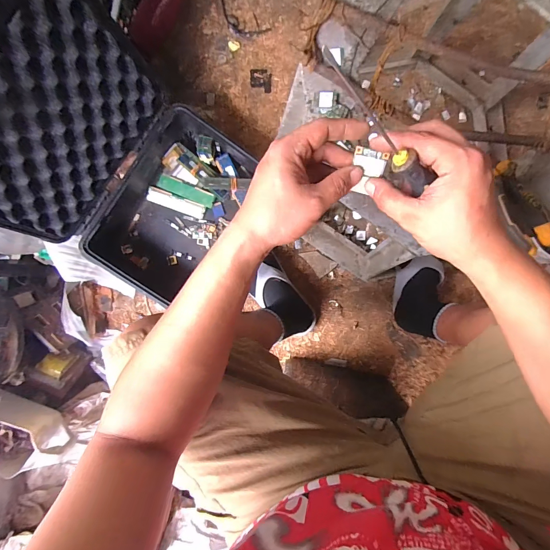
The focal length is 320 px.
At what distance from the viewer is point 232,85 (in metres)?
0.78

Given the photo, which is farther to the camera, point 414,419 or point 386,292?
point 386,292

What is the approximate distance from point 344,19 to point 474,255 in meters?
0.33

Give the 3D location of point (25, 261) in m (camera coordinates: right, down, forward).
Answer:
(-0.591, -0.030, 0.809)

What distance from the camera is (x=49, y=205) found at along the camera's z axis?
60.6cm

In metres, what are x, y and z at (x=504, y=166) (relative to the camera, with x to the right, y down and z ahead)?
(0.284, -0.132, 0.384)

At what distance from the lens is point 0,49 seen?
444 millimetres

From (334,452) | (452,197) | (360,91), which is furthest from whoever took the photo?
(360,91)

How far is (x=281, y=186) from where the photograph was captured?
0.26 metres

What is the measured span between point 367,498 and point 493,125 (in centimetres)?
80.8

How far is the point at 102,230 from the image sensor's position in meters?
0.71

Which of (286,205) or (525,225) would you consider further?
(525,225)

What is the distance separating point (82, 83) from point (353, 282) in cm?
63.9

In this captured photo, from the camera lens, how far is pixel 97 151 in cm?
62.8

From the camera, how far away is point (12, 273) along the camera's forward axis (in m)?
0.79

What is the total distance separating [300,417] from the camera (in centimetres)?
38.2

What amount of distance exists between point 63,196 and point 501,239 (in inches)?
26.81

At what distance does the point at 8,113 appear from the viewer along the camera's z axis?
0.49 m

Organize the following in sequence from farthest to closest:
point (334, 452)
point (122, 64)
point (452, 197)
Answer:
point (122, 64) → point (334, 452) → point (452, 197)

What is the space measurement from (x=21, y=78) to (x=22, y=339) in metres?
0.50

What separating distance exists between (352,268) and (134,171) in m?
0.52

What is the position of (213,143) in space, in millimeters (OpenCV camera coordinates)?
(-129, -283, 725)

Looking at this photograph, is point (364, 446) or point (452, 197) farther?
point (364, 446)
